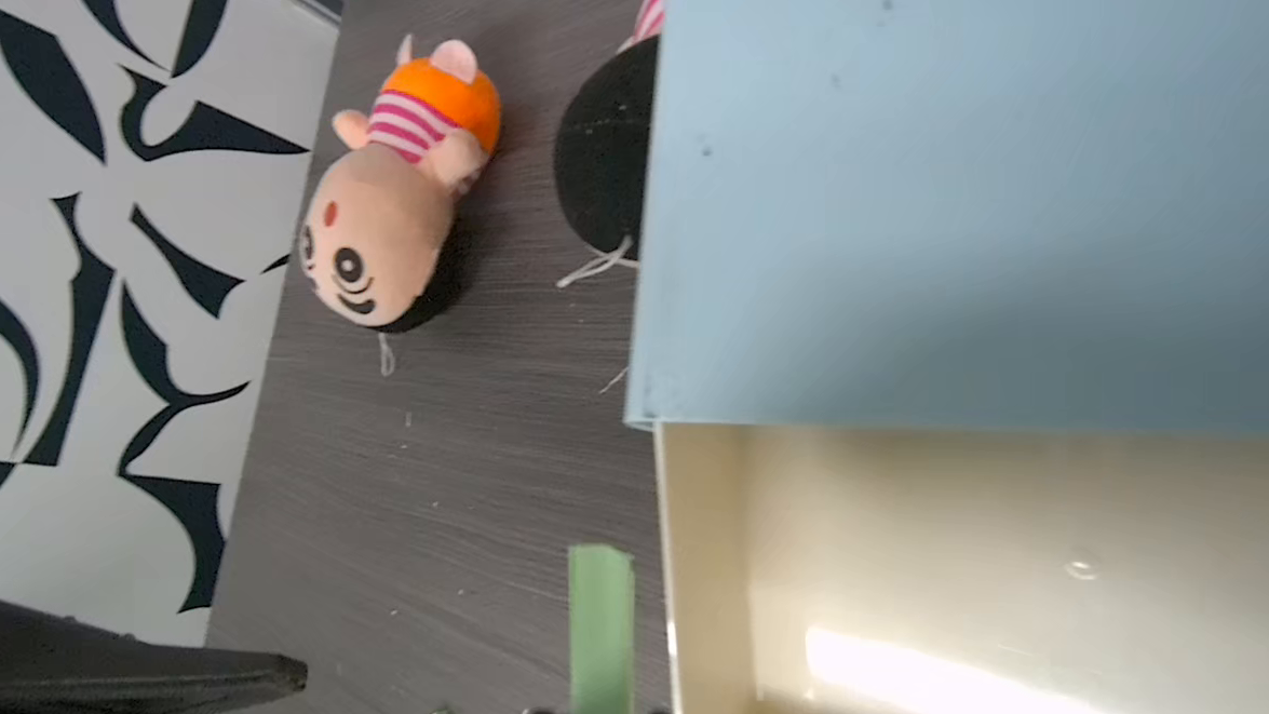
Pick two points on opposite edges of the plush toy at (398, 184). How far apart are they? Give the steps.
True size ≈ 17.7 cm
Edges: (361, 324), (436, 48)
Size in the image = √((436 − 361)² + (324 − 48)²) = 286 px
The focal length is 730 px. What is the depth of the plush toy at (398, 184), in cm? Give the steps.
Distance from the camera = focal length × true size / size in the image = 730 × 17.7 / 286 = 45.2 cm
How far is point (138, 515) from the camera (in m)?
0.667
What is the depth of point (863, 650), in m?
0.186
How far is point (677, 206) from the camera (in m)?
0.178
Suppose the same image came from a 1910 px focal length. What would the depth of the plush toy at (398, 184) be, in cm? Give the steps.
Distance from the camera = focal length × true size / size in the image = 1910 × 17.7 / 286 = 118.2 cm
